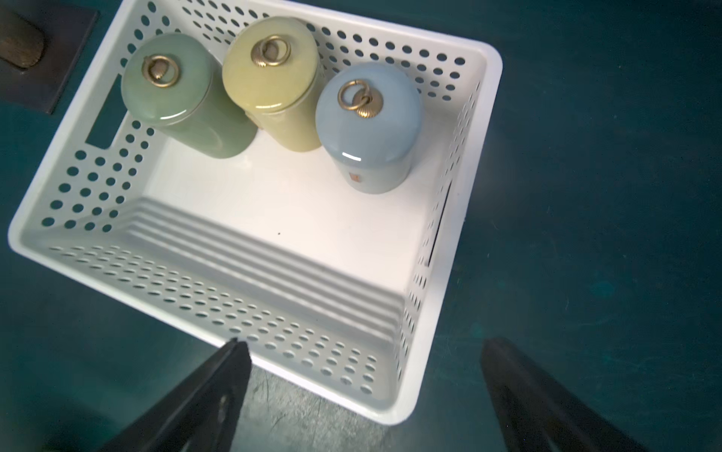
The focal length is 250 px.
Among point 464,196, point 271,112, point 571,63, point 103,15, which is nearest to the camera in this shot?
point 464,196

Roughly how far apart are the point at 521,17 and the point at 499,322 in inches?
11.85

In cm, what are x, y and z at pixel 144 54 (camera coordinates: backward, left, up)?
(-20.4, 17.4, 12.2)

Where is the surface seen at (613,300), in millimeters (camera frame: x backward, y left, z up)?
(-228, -229, -71)

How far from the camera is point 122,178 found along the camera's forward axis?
0.260 metres

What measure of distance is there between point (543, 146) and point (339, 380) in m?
0.273

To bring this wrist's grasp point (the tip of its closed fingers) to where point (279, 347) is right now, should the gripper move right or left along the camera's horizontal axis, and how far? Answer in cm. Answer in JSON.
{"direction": "left", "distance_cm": 6.0}

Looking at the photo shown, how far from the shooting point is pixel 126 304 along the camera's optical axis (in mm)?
273

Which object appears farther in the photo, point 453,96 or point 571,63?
point 571,63

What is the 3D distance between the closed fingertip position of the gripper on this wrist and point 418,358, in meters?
0.089

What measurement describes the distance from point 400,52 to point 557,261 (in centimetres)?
22.7

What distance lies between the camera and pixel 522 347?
0.753 ft

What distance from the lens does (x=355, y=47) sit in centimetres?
22.3

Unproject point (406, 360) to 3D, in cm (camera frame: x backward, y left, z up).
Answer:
(-17.4, -3.2, -9.2)

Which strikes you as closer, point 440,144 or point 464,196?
point 464,196

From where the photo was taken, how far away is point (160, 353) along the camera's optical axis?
0.858 feet

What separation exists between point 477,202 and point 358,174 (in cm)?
13.0

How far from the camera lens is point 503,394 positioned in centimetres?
8.5

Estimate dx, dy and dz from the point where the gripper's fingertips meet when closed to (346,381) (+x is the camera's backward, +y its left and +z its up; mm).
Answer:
(-81, 10, -56)

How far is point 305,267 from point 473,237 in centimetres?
16.9

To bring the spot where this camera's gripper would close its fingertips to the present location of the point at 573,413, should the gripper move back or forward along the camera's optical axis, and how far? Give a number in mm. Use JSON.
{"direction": "back", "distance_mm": 34}

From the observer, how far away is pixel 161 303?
0.190 m

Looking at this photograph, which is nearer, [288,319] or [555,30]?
[288,319]

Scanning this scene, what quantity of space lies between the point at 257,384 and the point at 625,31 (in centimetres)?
50.3

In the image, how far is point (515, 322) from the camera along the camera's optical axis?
233 millimetres

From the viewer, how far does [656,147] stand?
0.243 metres

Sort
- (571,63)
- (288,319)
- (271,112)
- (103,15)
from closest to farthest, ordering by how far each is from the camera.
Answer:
(271,112), (288,319), (571,63), (103,15)
